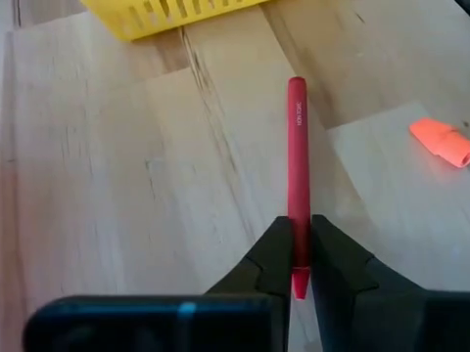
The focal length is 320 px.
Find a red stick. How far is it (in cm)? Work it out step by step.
Location: (298, 109)
Endpoints: (299, 77), (299, 298)
Size in pixels = 298 - 77 = 221 px
Actual size ≈ 7.4 cm
Depth = focal length · actual size / size in pixels = 320 · 7.4 / 221 = 10.7 cm
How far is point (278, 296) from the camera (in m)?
0.06
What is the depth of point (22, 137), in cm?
11.7
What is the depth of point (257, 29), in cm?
13.1
